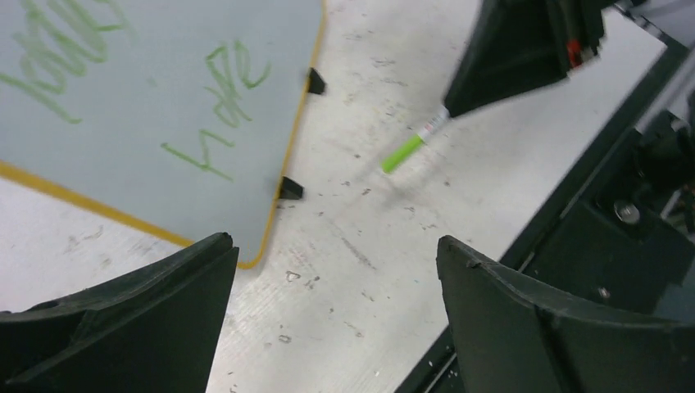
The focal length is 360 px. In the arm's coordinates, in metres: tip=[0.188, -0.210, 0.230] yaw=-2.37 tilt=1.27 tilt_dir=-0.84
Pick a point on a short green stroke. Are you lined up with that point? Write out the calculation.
Short green stroke: pixel (61, 63)
Going straight down, the gripper lands at: (315, 300)
Error right in the image ~ -0.138 m
Error up in the image ~ 0.089 m
Image right, in the arm's axes = (cos(yaw), sin(yaw)) = (cos(-2.37), sin(-2.37)) = (-0.717, -0.697)
Image up, in the arm's axes = (-sin(yaw), cos(yaw)) = (0.697, -0.717)
Move = error right * image right + error up * image up = -0.138 * (-0.717, -0.697) + 0.089 * (0.697, -0.717) = (0.161, 0.032) m
New position = tip + move = (0.188, -0.210) + (0.161, 0.032) = (0.349, -0.178) m
Length of the move = sqrt(0.161**2 + 0.032**2) = 0.164 m
Lined up (within 0.02 m)? 0.164 >= 0.02, so no
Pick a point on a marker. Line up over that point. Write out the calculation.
Marker: pixel (418, 139)
Going straight down, the gripper lands at: (315, 300)
Error right in the image ~ 0.077 m
Error up in the image ~ 0.116 m
Image right, in the arm's axes = (cos(yaw), sin(yaw)) = (cos(-2.37), sin(-2.37)) = (-0.717, -0.697)
Image up, in the arm's axes = (-sin(yaw), cos(yaw)) = (0.697, -0.717)
Move = error right * image right + error up * image up = 0.077 * (-0.717, -0.697) + 0.116 * (0.697, -0.717) = (0.026, -0.137) m
New position = tip + move = (0.188, -0.210) + (0.026, -0.137) = (0.214, -0.347) m
Length of the move = sqrt(0.026**2 + (-0.137)**2) = 0.139 m
Already lined up (within 0.02 m)? 0.139 >= 0.02, so no
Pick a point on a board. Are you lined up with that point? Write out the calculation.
Board: pixel (152, 86)
Going straight down, the gripper lands at: (315, 300)
Error right in the image ~ -0.114 m
Error up in the image ~ 0.111 m
Image right, in the arm's axes = (cos(yaw), sin(yaw)) = (cos(-2.37), sin(-2.37)) = (-0.717, -0.697)
Image up, in the arm's axes = (-sin(yaw), cos(yaw)) = (0.697, -0.717)
Move = error right * image right + error up * image up = -0.114 * (-0.717, -0.697) + 0.111 * (0.697, -0.717) = (0.159, 0.000) m
New position = tip + move = (0.188, -0.210) + (0.159, 0.000) = (0.347, -0.210) m
Length of the move = sqrt(0.159**2 + 0.000**2) = 0.159 m
Lined up (within 0.02 m)? 0.159 >= 0.02, so no
